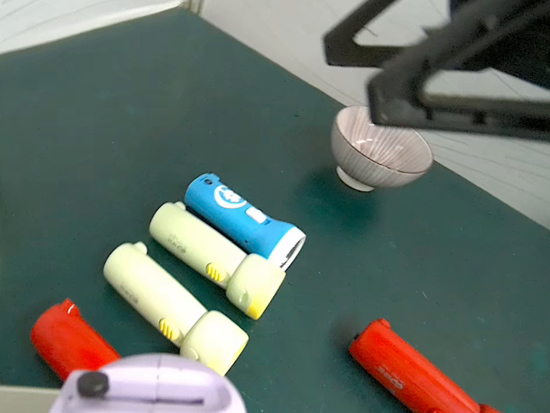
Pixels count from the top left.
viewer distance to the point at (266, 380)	30 cm
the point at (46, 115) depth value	40 cm
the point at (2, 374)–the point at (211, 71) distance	49 cm
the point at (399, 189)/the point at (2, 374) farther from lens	the point at (399, 189)
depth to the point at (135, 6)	65 cm
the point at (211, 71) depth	60 cm
